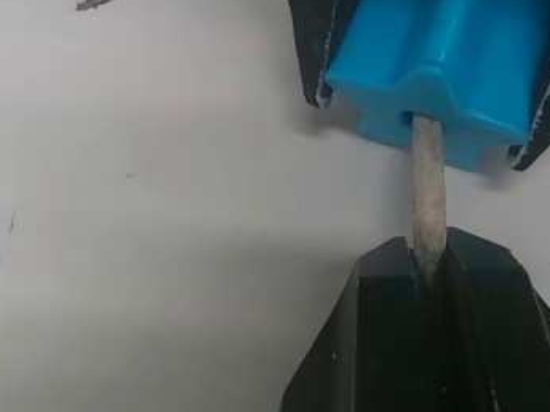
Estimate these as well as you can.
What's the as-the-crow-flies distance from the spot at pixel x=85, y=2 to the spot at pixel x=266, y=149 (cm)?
roughly 5.2 centimeters
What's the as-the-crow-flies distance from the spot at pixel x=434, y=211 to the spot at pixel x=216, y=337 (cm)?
roughly 4.1 centimeters
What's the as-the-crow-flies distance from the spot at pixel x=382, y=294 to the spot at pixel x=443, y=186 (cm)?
roughly 3.2 centimeters
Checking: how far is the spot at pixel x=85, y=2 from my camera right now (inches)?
roughly 5.3 inches
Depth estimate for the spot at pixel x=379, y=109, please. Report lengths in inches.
roughly 4.0 inches
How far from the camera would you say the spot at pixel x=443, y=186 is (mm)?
roughly 97 millimeters
